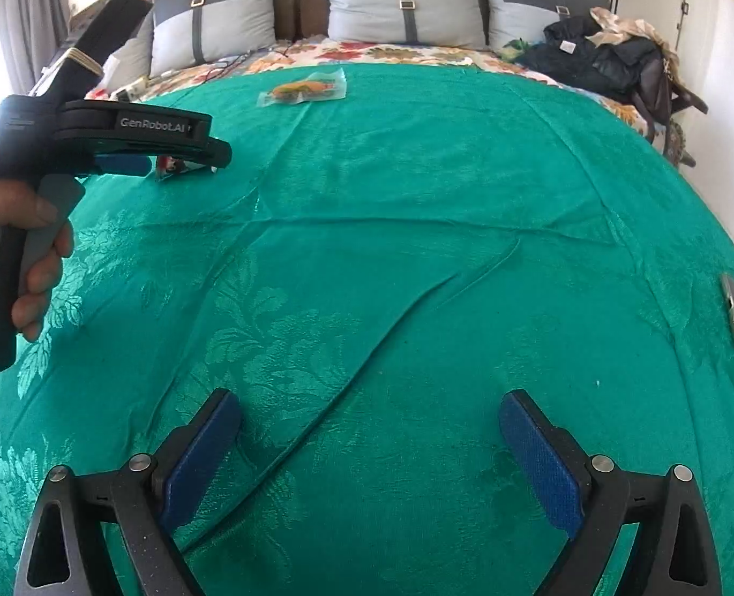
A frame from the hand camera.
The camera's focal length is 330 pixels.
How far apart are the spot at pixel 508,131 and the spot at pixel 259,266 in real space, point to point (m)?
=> 0.247
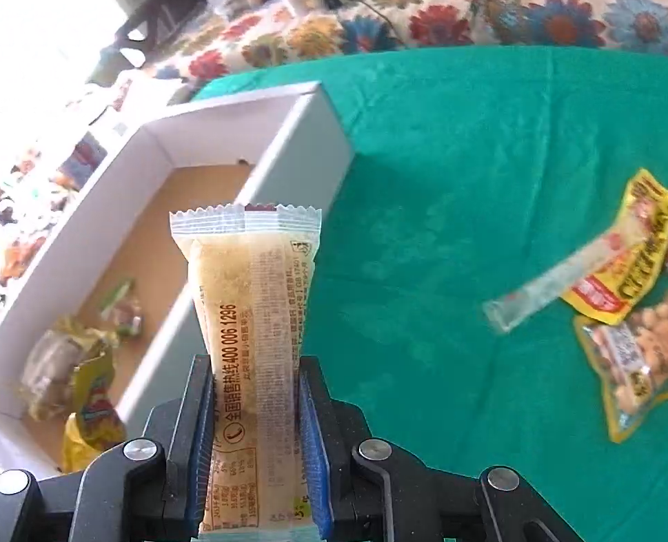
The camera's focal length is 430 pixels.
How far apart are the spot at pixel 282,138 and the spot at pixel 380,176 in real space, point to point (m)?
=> 0.118
